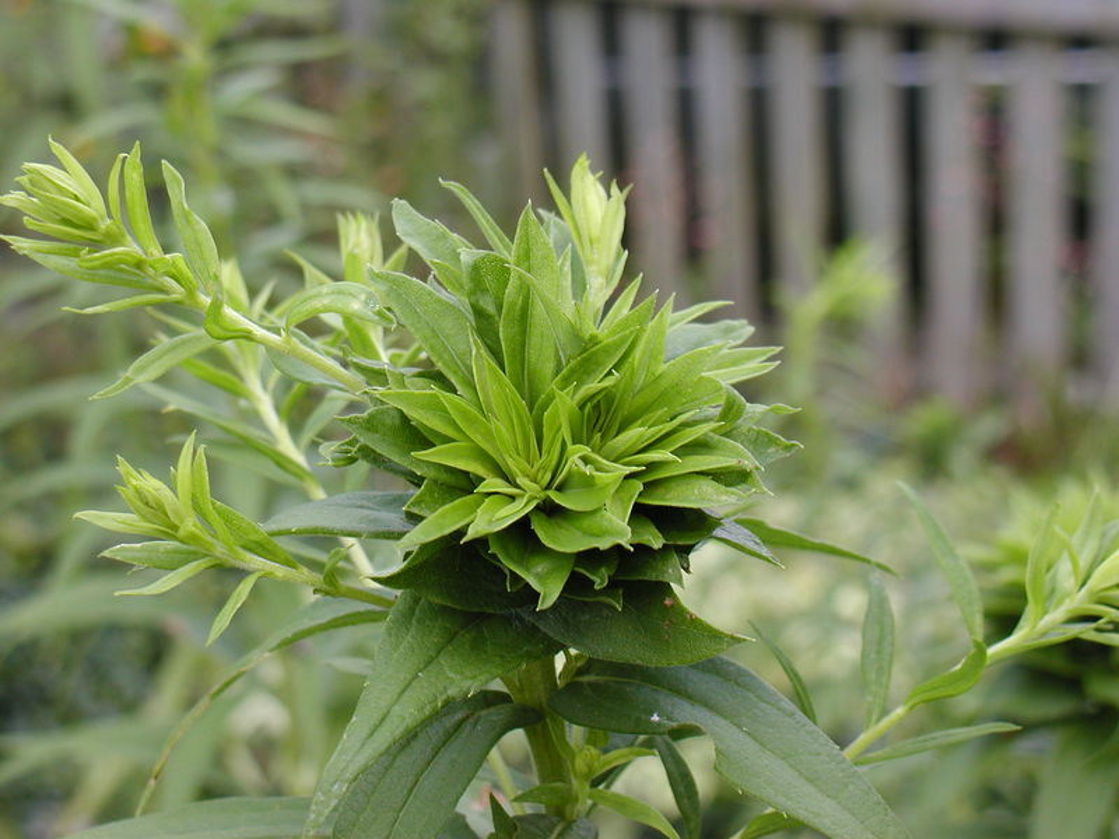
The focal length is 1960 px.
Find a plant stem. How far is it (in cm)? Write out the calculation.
Pixel: (546, 729)
Opposite edges: (530, 664), (561, 817)
Apparent size = sqrt((561 - 530)^2 + (817 - 664)^2) = 156 px
Actual size ≈ 2.2 cm
Distance from the camera = focal length * actual size / apparent size = 1960 * 2.2 / 156 = 27.6 cm
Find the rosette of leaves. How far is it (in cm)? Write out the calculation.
Pixel: (557, 416)
Opposite edges: (456, 189), (658, 608)
Apparent size = sqrt((658 - 456)^2 + (608 - 189)^2) = 465 px
Actual size ≈ 6.0 cm
Distance from the camera = focal length * actual size / apparent size = 1960 * 6.0 / 465 = 25.3 cm
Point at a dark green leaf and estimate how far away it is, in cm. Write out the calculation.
Pixel: (420, 681)
Opposite edges: (308, 818), (509, 617)
Apparent size = sqrt((509 - 308)^2 + (818 - 617)^2) = 284 px
Actual size ≈ 3.6 cm
Distance from the camera = focal length * actual size / apparent size = 1960 * 3.6 / 284 = 24.8 cm
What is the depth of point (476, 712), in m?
0.271
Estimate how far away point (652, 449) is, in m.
0.253
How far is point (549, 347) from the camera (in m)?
0.254
